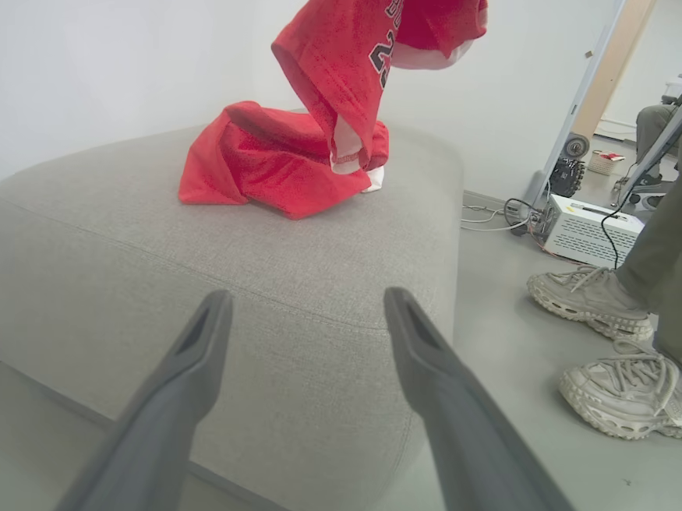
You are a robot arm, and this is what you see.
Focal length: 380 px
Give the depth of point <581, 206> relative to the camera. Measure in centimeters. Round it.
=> From the lens, point <581, 206> is about 140 cm away.
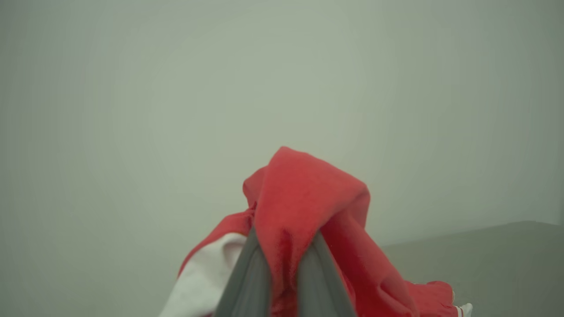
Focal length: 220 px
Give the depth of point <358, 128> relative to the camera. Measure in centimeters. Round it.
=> From the lens, point <358, 128> is about 78 cm away.
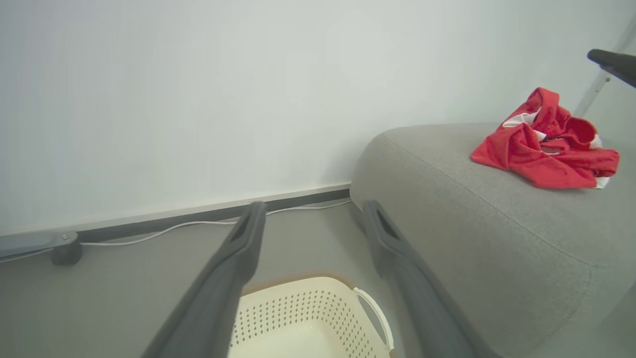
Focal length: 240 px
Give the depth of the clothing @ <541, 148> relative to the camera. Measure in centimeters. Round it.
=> From the lens, the clothing @ <541, 148> is about 46 cm away.
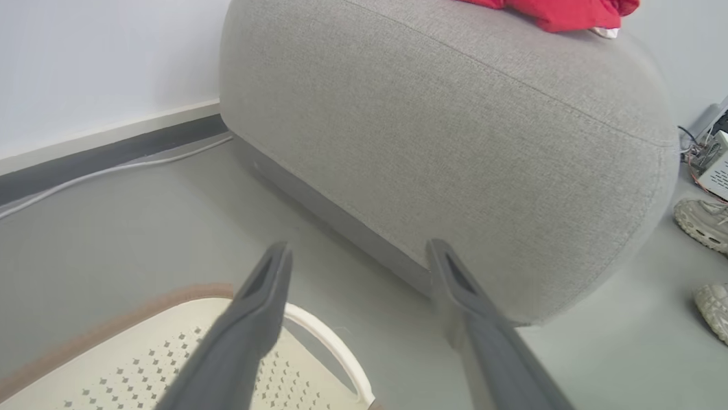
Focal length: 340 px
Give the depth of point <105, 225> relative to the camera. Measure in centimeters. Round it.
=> From the lens, point <105, 225> is about 47 cm away.
